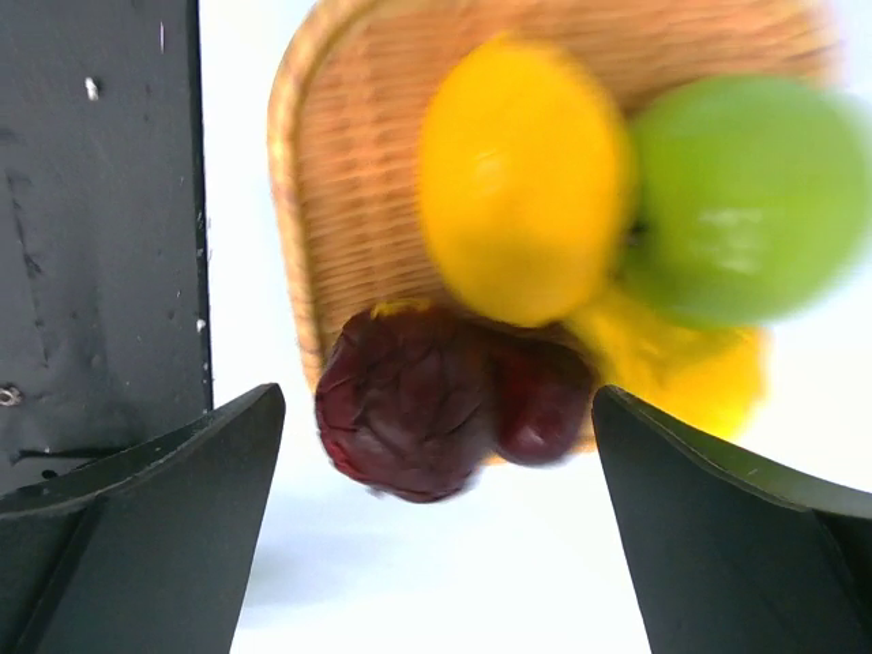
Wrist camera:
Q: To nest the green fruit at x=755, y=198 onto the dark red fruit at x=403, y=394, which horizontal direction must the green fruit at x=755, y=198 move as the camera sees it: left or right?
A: left
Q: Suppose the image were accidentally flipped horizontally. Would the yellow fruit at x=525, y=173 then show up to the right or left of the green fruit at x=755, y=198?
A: right
